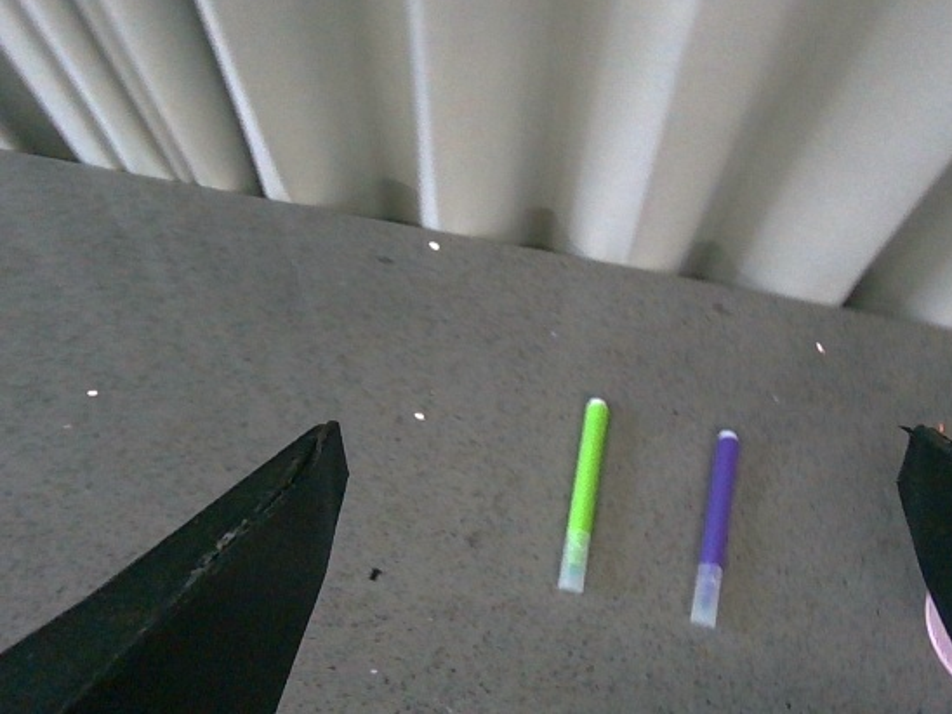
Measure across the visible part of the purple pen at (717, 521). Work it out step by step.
Physical size: about 13.9 cm
Edge pixels: (702, 626), (730, 432)
Size in pixels = sqrt((730 - 702)^2 + (626 - 432)^2) = 196 px
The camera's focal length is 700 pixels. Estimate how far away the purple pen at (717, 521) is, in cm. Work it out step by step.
Distance = focal length * physical size / size in pixels = 700 * 13.9 / 196 = 49.6 cm
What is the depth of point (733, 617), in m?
0.443
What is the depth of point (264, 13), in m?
0.440
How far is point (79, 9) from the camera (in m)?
0.451
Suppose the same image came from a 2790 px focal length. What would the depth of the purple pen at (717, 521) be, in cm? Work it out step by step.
Distance = focal length * physical size / size in pixels = 2790 * 13.9 / 196 = 197.9 cm
